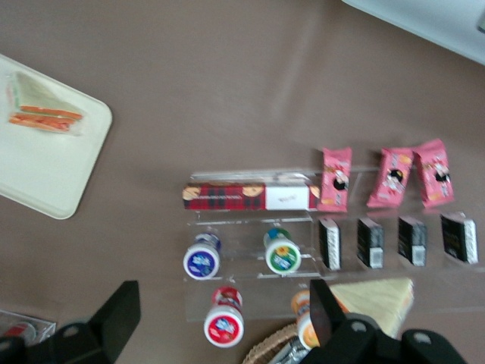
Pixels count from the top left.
> What up/down adjustment of the end effector, in its own frame, centers it on the plain pale sandwich wedge near (379, 298)?
6 inches down.
> What up/down adjustment of the end effector, in its own frame, centers it on the lidded cups near (224, 326)?
7 inches down.
> I'm aiming for the plain pale sandwich wedge near (379, 298): left or right from here?
Right.
> On which side, left or right, of the fingers is the lidded cups near (224, 326)?
Left.
> How far forward along the gripper's pointing direction does the plain pale sandwich wedge near (379, 298) sit relative to the gripper's fingertips?
11 inches.
